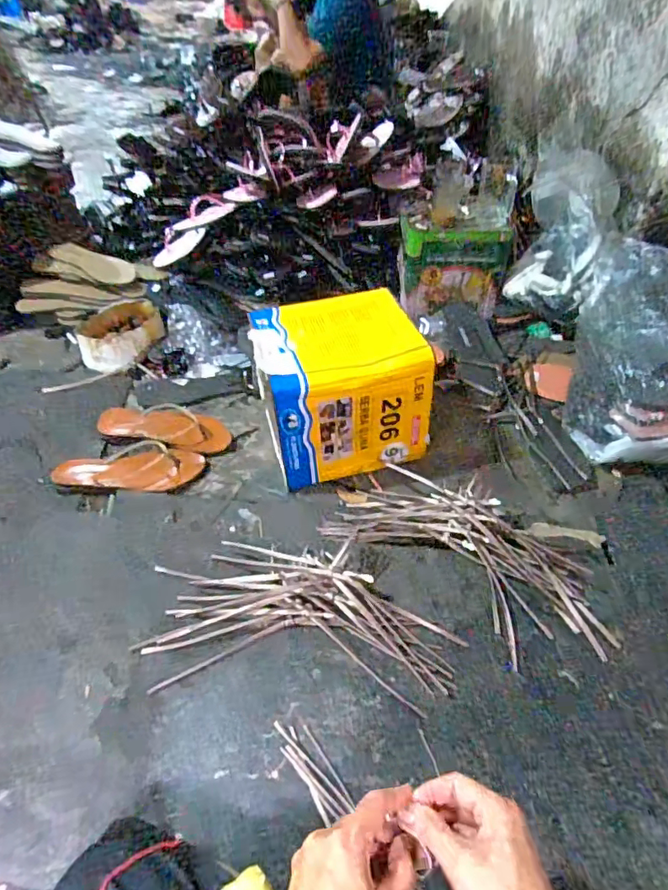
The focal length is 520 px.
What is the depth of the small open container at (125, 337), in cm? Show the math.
Edges: (79, 351), (163, 324)
Actual size ~ 19.5 cm
Apparent size = sqrt((163 - 79)**2 + (351 - 324)**2) = 88 px
Distance from the camera = focal length * actual size / apparent size = 520 * 19.5 / 88 = 115.2 cm
